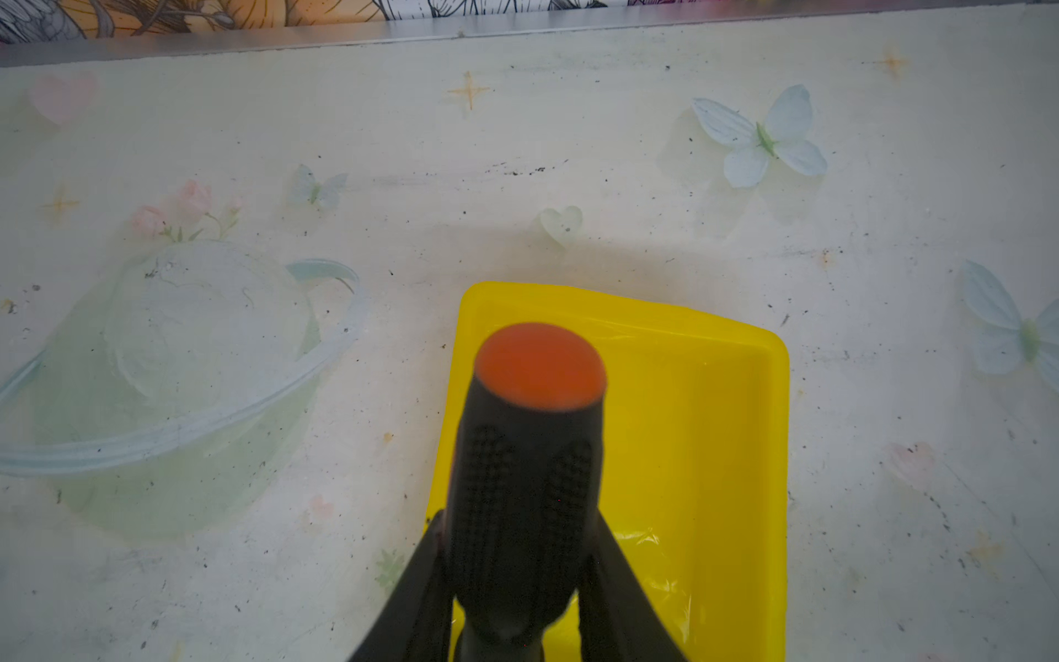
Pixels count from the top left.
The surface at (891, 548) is 0 mm above the work surface.
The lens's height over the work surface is 270 mm.
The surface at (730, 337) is 76 mm above the work surface.
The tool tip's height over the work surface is 167 mm.
